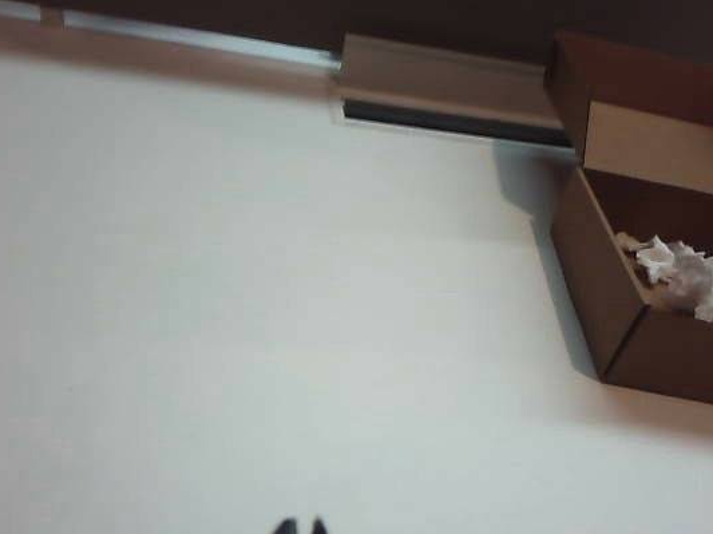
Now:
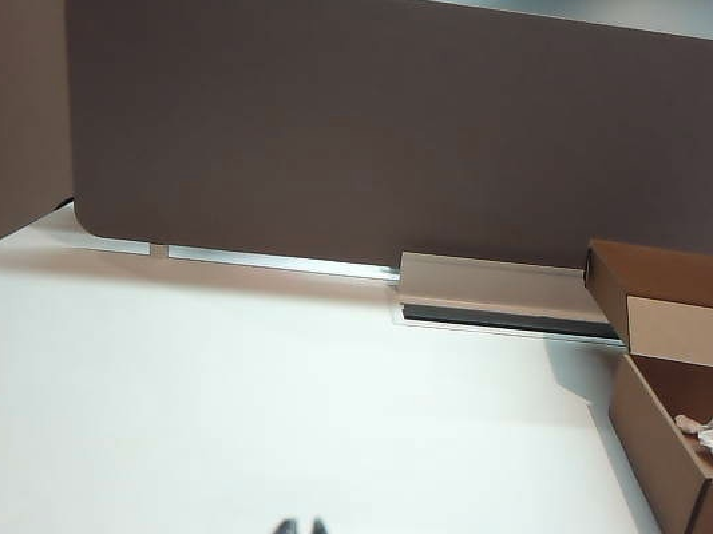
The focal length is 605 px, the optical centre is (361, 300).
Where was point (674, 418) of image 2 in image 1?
[616, 236]
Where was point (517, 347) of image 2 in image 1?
[464, 154]
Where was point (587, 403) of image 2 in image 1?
[530, 218]
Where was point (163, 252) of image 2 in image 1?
[58, 19]
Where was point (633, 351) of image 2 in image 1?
[586, 164]
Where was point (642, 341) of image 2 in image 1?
[597, 153]
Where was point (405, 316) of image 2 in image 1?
[347, 115]
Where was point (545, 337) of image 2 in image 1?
[493, 144]
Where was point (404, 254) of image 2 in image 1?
[348, 38]
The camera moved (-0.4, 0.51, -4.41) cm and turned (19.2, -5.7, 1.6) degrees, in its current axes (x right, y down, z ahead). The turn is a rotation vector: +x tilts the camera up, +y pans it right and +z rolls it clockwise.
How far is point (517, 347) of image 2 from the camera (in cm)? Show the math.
In image 1: (464, 154)
Lens distortion: small
With the camera's turn undone = (464, 154) rotated by (-19.2, 5.7, -1.6) degrees = (523, 355)
Parallax in y = 355 - 347 = 8 px, too small to triangulate
Depth ≈ 66.0 cm
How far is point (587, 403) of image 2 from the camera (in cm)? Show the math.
In image 1: (530, 218)
Lens distortion: small
With the camera's turn undone = (530, 218) rotated by (-19.2, 5.7, -1.6) degrees = (600, 418)
Parallax in y = 418 - 403 = 15 px
Pixels from centre = 418 - 300 = 118 px
Depth = (focal length · move down - pixels from centre · move ahead) / parallax = (605 · 0.51 - 118 · (-4.41)) / 15 = (308.55 - (-520.38)) / 15 = 828.93 / 15 = 55.3 cm
